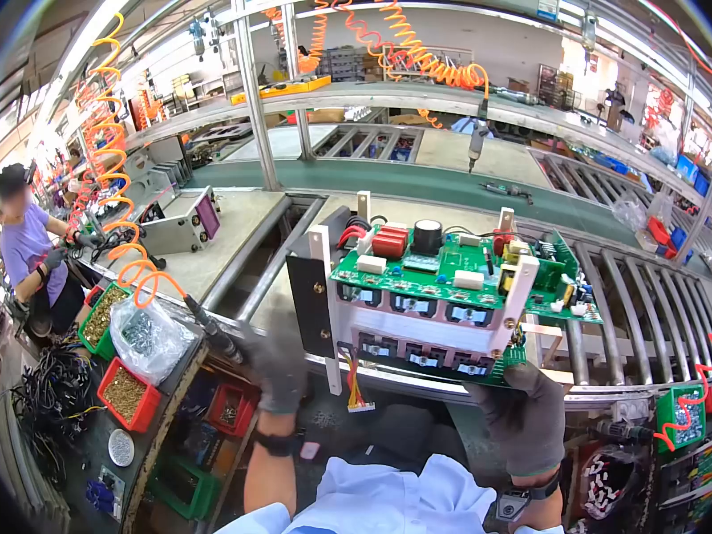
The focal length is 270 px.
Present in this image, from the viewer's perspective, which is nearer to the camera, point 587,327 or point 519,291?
point 519,291

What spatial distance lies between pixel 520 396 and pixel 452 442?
1.380 ft

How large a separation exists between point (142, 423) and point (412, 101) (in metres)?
1.131

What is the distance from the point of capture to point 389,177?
45.31 inches

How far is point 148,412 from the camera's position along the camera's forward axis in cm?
41.5

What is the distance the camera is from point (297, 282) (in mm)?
238

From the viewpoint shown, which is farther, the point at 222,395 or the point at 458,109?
the point at 222,395

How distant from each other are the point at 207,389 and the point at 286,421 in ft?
2.161

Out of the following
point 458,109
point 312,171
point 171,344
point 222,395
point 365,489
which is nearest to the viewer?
point 365,489

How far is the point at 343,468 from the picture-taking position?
436mm

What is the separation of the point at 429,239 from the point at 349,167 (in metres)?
1.137

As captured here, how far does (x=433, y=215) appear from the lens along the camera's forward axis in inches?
33.93

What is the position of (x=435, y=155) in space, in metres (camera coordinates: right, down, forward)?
(0.404, -0.574, 1.287)

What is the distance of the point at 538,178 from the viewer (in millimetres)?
1144

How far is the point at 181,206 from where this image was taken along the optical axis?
1.082 meters

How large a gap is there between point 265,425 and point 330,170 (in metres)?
1.159

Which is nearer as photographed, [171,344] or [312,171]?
[171,344]

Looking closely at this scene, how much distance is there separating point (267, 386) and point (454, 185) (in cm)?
102.7

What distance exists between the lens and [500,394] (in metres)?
0.223

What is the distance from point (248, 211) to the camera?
102.8 centimetres

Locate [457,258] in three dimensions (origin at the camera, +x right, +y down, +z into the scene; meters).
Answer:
(0.094, -0.008, 0.240)

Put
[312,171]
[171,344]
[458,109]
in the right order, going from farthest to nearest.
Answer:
[312,171] → [458,109] → [171,344]

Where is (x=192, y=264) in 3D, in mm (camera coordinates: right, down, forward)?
(-563, -10, 820)
